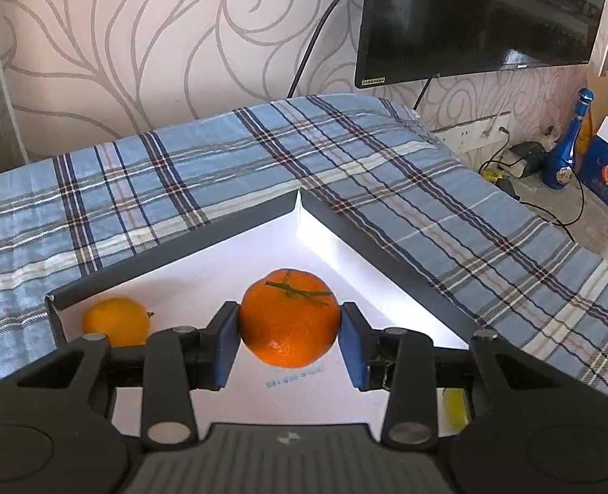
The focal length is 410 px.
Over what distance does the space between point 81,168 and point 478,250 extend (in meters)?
0.335

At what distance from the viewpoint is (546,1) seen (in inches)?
24.92

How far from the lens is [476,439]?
2.30 inches

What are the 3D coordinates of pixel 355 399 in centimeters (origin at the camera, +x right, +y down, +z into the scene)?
(2.7, 7.9, 20.0)

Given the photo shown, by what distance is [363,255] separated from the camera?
0.780 ft

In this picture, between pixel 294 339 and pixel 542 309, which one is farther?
pixel 542 309

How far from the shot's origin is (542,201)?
0.990 m

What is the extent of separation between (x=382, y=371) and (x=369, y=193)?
9.63 inches

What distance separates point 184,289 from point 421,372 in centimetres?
17.9

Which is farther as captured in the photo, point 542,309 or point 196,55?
point 196,55

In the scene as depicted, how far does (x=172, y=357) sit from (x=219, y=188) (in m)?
0.252

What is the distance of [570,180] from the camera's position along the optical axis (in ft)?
3.423

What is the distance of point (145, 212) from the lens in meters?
0.300

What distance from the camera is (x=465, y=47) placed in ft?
1.957

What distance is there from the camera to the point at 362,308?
0.246m

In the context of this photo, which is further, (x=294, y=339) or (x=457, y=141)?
(x=457, y=141)

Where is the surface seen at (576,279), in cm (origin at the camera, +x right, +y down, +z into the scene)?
(21.7, 3.0, 27.1)

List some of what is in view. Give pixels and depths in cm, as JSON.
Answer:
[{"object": "white box", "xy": [326, 234], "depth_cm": 25.6}]
